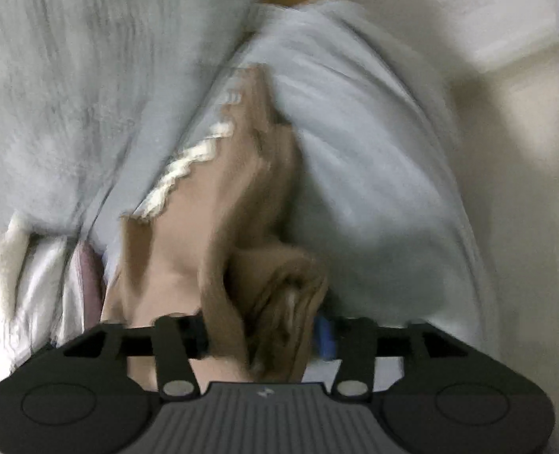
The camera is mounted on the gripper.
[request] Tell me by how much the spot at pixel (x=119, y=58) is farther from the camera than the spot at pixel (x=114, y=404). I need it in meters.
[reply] 0.170 m
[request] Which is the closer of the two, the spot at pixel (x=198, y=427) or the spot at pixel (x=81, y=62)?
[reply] The spot at pixel (x=198, y=427)
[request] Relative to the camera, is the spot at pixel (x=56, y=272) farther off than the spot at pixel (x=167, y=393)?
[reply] Yep
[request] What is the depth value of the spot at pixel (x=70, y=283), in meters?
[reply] 0.514 m
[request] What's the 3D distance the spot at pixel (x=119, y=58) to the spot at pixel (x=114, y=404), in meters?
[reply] 0.285 m
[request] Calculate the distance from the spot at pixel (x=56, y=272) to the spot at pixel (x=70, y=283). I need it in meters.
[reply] 0.045 m
